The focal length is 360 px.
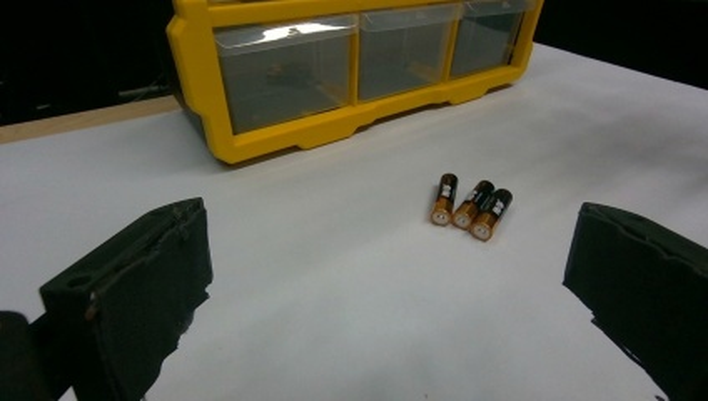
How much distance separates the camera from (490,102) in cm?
42.4

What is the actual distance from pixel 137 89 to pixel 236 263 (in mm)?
1656

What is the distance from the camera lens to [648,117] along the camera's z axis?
0.406 m

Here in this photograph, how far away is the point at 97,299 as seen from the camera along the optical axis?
0.181 ft

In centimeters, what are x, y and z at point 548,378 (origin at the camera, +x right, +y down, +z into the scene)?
(9.3, 8.5, 17.1)

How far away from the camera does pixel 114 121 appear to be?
0.386 metres

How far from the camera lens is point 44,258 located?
0.219m

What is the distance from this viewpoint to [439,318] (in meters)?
0.196

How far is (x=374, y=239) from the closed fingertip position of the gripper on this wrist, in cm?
12.9

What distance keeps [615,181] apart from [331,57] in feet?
0.859

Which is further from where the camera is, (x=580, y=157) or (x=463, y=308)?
(x=580, y=157)

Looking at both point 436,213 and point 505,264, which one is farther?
point 436,213

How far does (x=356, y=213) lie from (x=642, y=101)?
1.370 feet

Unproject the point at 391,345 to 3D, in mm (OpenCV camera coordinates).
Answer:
(19, 73, 183)

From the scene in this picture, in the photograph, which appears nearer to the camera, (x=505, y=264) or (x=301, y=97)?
(x=505, y=264)

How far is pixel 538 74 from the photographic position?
50.6 centimetres

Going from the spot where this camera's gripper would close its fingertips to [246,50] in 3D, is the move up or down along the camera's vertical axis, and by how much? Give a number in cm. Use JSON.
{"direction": "up", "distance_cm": 11.1}

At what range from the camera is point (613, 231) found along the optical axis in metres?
0.076

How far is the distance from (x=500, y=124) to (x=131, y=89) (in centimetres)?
162.6

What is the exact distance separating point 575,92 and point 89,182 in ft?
1.742

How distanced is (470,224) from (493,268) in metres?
0.034

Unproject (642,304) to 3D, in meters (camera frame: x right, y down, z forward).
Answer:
(0.057, 0.021, 0.071)

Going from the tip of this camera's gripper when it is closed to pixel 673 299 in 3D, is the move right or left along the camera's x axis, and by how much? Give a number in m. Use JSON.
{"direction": "right", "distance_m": 0.049}

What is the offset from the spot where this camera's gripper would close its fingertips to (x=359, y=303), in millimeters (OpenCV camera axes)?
(-6, 49, 88)

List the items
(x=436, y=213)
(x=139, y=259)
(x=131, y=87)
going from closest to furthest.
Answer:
(x=139, y=259) → (x=436, y=213) → (x=131, y=87)

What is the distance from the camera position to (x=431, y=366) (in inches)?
6.87

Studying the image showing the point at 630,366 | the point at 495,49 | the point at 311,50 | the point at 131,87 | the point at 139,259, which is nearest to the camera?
the point at 139,259
